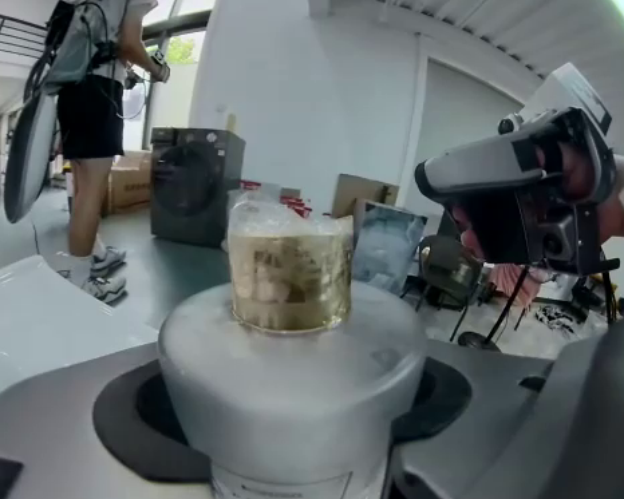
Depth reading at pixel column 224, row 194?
around 4.2 feet
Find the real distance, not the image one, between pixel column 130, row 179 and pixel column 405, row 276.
around 9.7 feet
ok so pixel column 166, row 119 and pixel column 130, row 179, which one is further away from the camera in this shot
pixel column 166, row 119
